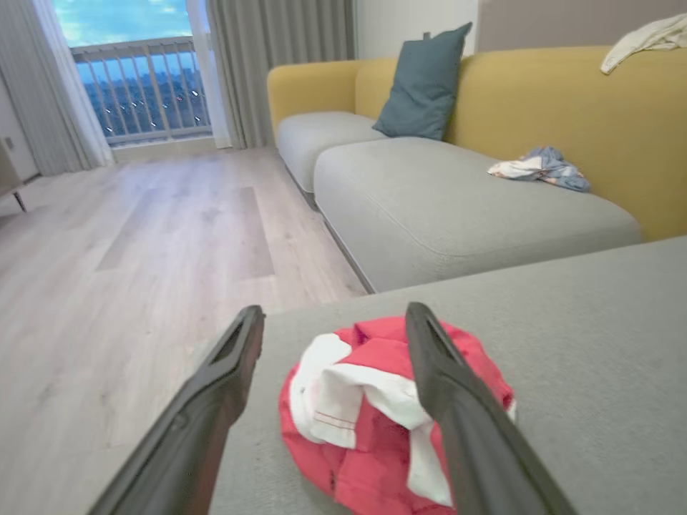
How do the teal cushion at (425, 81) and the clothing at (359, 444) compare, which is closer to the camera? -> The clothing is nearer the lens.
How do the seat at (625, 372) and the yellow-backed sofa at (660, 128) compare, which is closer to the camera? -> The seat is nearer the lens.
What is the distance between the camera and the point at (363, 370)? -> Somewhere near 24.5 centimetres.
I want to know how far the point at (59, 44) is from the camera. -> The depth is 270.9 centimetres.
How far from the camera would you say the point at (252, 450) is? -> Maybe 33.7 centimetres.
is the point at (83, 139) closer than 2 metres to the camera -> no
